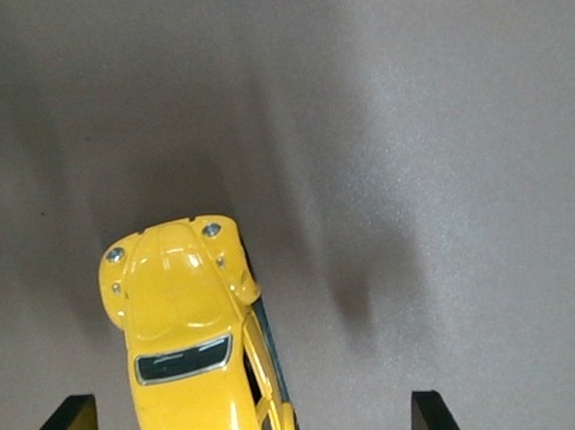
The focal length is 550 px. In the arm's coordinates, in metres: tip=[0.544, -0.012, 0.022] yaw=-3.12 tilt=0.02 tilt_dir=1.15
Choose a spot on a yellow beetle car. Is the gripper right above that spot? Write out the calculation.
Yellow beetle car: pixel (218, 422)
Spot straight below the gripper: (256, 400)
Gap right in the picture ≈ -0.009 m
Gap up in the picture ≈ 0.004 m
Picture right, in the arm's axes = (cos(yaw), sin(yaw)) = (cos(-3.12), sin(-3.12)) = (-1.000, -0.022)
Picture up, in the arm's axes = (-sin(yaw), cos(yaw)) = (0.022, -1.000)
Move = gap right · picture right + gap up · picture up = -0.009 · (-1.000, -0.022) + 0.004 · (0.022, -1.000) = (0.009, -0.004) m
Target = tip + move = (0.544, -0.012) + (0.009, -0.004) = (0.553, -0.016) m
Length of the move = √(0.009² + (-0.004)²) = 0.010 m
Lined up (within 0.02 m)? 0.010 < 0.02, so yes
